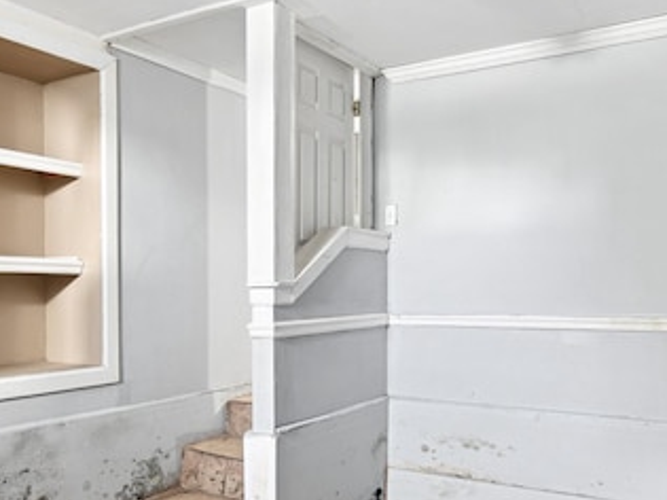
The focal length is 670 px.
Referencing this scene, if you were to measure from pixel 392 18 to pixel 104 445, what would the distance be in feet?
7.84

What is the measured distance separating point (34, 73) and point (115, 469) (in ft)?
6.41

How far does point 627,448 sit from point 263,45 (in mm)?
2443

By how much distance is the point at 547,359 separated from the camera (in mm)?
3321

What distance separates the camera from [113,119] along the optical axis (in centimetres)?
333

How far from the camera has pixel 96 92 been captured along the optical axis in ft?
10.9

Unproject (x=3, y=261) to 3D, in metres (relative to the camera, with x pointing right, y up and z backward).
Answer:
(-1.40, -0.06, -2.88)

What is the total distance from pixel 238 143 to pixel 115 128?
88 cm

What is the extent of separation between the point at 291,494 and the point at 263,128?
5.19ft

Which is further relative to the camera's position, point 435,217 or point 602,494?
point 435,217

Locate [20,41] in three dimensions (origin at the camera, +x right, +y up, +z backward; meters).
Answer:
(-1.33, 0.87, -2.98)

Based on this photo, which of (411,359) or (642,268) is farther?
(411,359)

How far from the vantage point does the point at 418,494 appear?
11.6 ft

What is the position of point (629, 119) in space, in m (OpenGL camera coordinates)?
(1.38, 0.59, -3.22)

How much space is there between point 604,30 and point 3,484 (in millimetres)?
3352

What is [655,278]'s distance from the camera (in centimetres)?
310

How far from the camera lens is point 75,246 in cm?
334

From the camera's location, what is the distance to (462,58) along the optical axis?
11.9ft

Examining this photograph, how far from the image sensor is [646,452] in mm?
3022

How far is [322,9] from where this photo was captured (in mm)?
3059
